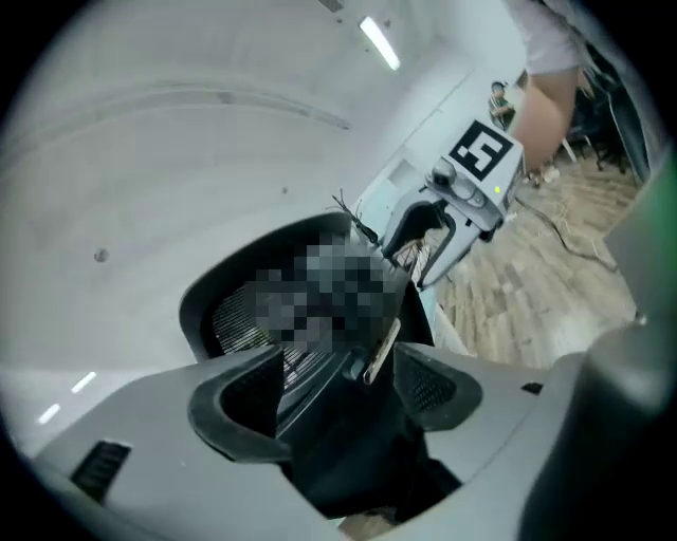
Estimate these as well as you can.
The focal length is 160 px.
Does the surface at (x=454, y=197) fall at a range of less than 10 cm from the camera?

no

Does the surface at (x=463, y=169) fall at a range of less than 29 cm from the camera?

yes

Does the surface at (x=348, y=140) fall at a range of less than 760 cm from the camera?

yes

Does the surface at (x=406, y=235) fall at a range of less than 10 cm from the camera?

no

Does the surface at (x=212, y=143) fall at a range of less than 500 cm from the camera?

yes

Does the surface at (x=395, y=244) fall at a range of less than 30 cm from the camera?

yes

